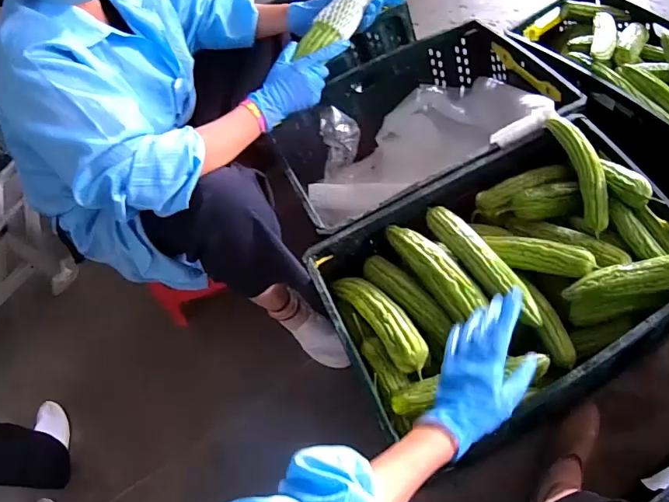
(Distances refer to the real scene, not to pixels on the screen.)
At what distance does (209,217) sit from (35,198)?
1.414ft

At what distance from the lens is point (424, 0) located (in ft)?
5.657

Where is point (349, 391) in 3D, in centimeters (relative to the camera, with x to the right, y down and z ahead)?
(3.5, 30.2, 100.3)

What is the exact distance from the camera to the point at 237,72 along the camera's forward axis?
92.0 centimetres

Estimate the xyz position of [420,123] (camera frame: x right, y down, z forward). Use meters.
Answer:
(0.221, -0.325, 1.180)

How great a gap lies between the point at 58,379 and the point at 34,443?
0.433 m

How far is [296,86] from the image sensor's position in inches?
28.34

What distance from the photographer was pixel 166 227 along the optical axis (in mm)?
681

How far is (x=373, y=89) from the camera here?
44.03 inches

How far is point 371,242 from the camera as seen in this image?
87.0 centimetres

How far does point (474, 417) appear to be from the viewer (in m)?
0.478

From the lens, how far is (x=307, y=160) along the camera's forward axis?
118.4 centimetres

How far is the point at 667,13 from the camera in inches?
53.83

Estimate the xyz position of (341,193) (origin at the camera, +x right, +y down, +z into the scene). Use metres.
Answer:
(0.017, -0.133, 1.114)
